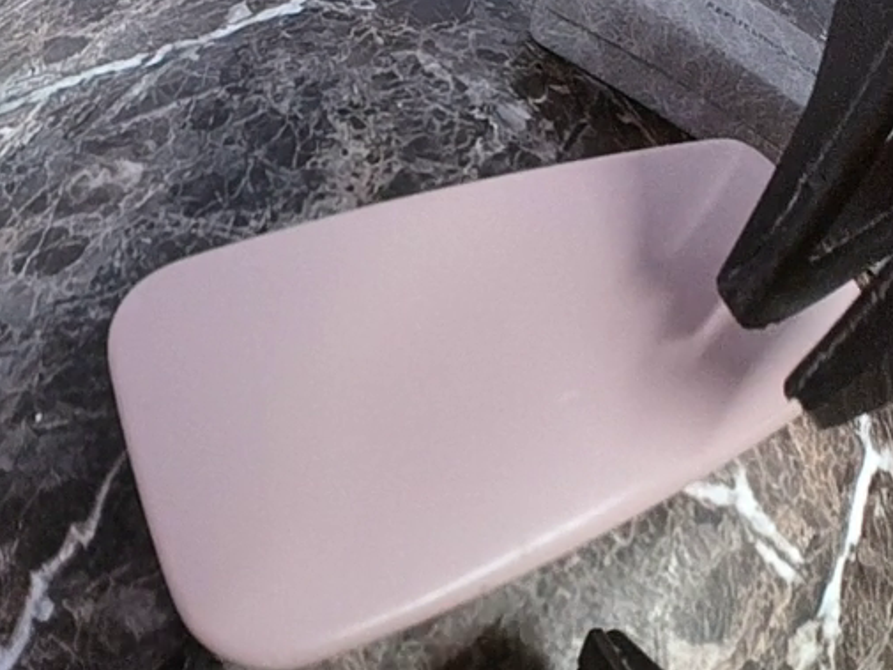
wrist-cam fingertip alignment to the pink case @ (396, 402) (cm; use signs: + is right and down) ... [-0.2, -4.2]
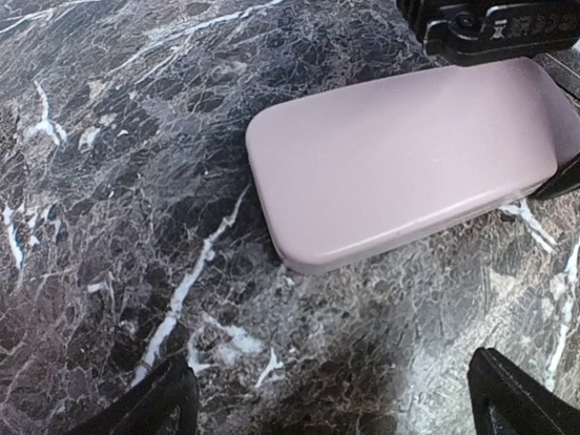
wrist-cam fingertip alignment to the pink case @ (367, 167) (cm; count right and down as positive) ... [1.3, -3.6]
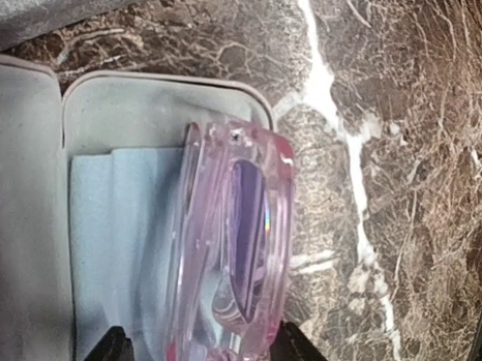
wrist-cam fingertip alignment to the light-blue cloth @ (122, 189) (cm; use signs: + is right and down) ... [-2.6, -3.0]
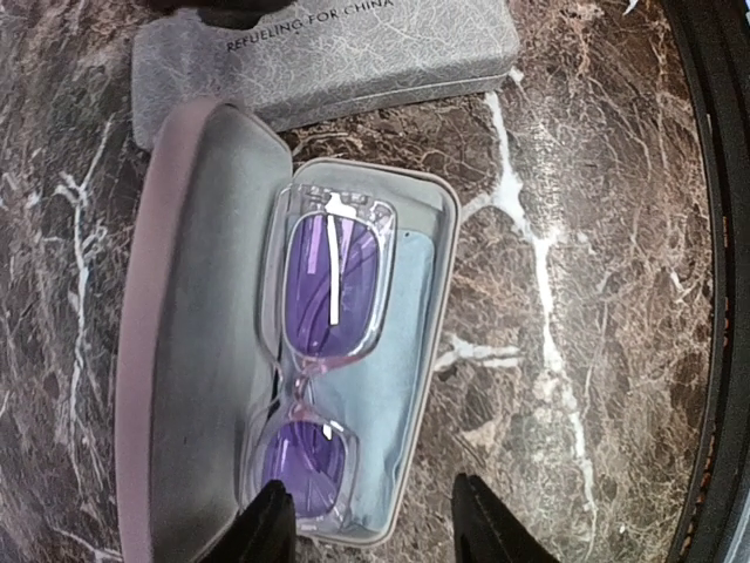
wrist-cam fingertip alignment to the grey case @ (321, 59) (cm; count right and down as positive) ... [-1.9, -10.8]
